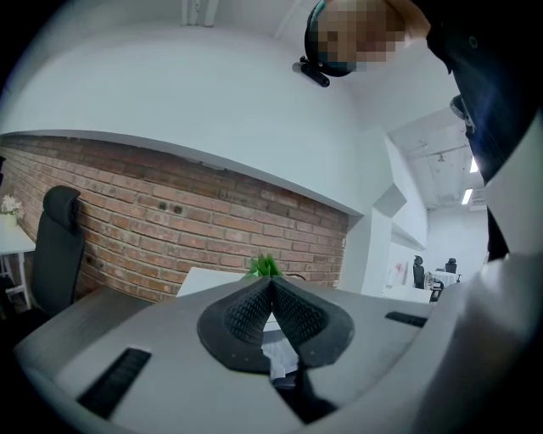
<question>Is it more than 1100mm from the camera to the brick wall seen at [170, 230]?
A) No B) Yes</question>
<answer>A</answer>
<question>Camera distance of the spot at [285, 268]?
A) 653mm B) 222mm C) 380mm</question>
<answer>A</answer>
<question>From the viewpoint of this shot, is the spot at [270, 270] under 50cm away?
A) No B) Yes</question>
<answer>B</answer>
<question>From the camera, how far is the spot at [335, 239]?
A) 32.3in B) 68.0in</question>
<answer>A</answer>
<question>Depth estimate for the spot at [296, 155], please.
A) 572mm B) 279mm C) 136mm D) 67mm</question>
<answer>A</answer>
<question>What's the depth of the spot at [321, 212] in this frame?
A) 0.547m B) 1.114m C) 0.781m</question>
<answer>C</answer>
